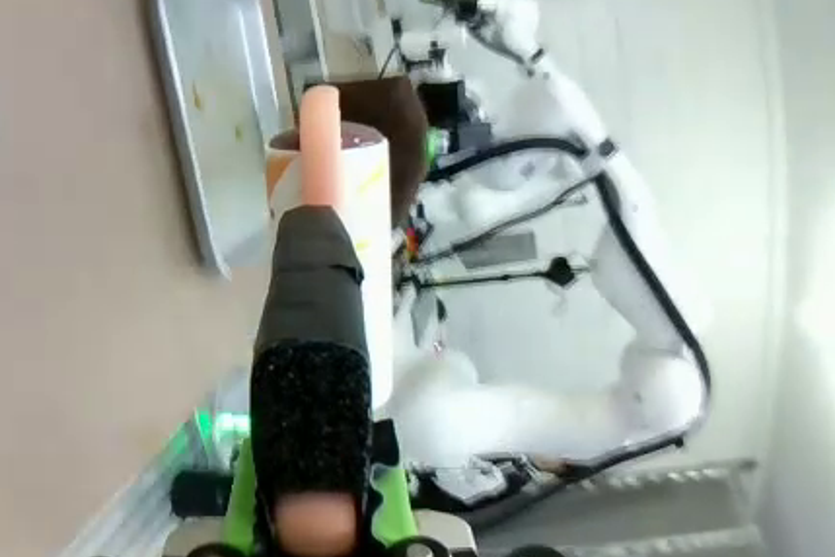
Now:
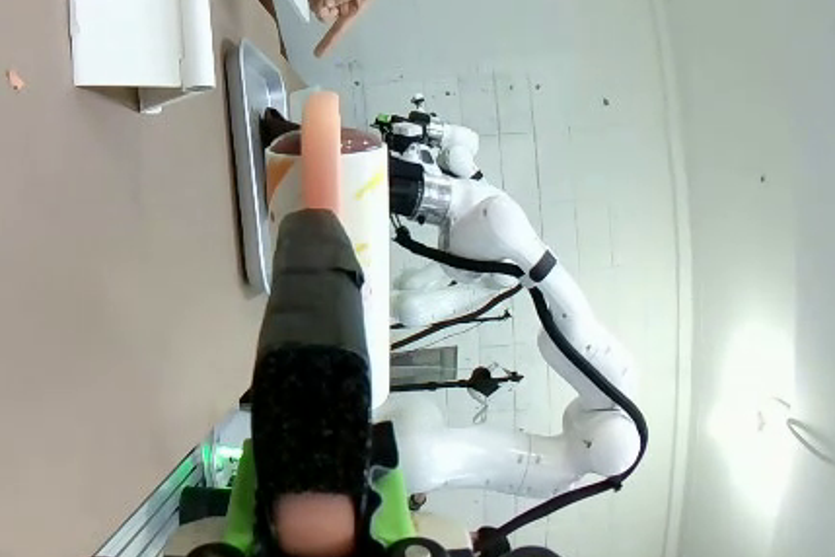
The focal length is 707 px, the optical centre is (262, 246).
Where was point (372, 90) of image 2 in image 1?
out of view
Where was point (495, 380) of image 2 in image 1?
[574, 271]
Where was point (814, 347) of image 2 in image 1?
out of view
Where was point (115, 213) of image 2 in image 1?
out of view
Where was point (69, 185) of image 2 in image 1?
out of view
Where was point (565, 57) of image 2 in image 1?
out of view
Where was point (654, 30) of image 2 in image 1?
out of view
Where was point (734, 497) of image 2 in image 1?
[828, 393]
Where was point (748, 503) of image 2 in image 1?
out of view
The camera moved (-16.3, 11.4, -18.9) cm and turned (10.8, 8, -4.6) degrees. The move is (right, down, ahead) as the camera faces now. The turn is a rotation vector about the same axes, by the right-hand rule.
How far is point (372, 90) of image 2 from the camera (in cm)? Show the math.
In image 1: out of view, so can't triangulate
Estimated depth: about 418.6 cm
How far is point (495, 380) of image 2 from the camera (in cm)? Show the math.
In image 1: (574, 271)
Lens distortion: too large to triangulate
Estimated depth: about 269.4 cm
